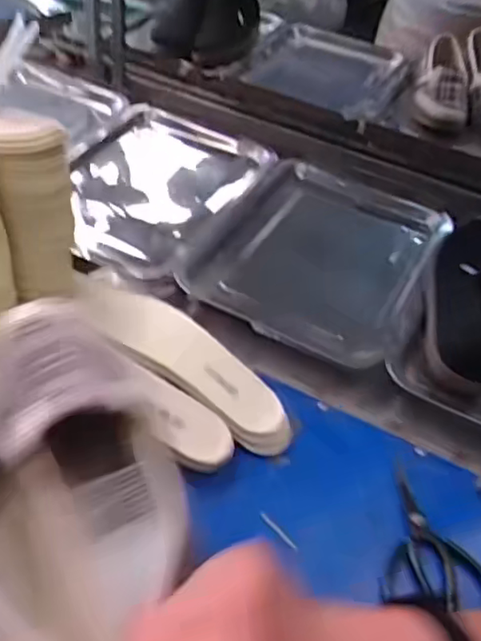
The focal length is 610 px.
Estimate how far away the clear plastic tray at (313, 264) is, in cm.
83.7
